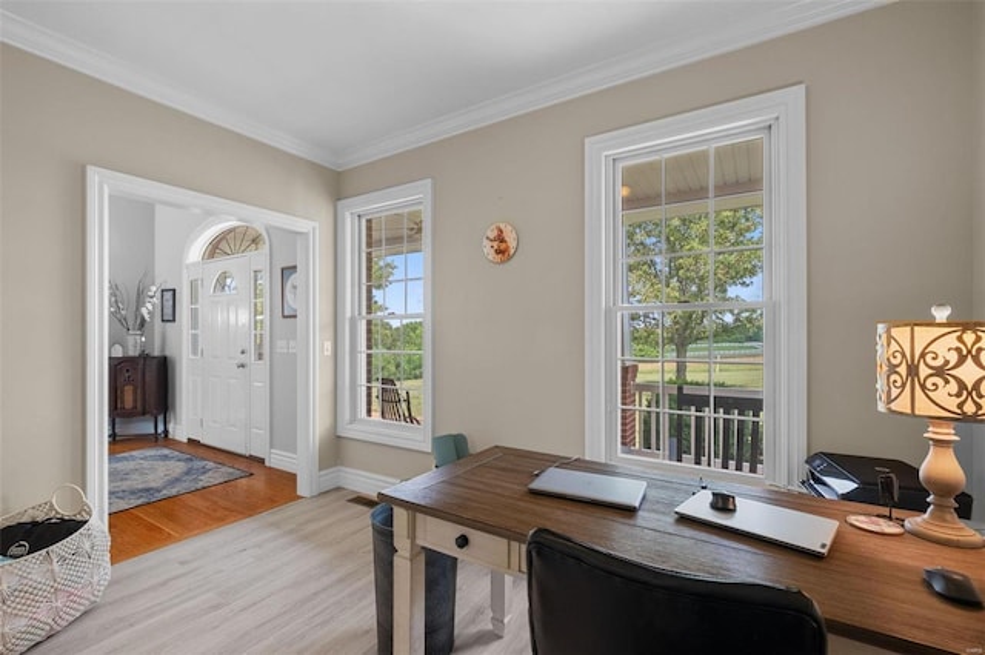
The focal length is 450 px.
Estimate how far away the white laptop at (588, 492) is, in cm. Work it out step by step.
Endpoints: (535, 477), (644, 497)
Real span ~ 33.4 cm
Span in the image = sqrt((644 - 535)**2 + (497 - 477)**2) = 111 px
Distance from the camera = focal length * real span / span in the image = 450 * 33.4 / 111 = 135.4 cm
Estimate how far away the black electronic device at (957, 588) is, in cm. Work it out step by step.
Endpoints: (923, 576), (980, 595)
Real span ~ 10.9 cm
Span in the image = sqrt((980 - 923)**2 + (595 - 576)**2) = 60 px
Distance from the camera = focal length * real span / span in the image = 450 * 10.9 / 60 = 81.8 cm
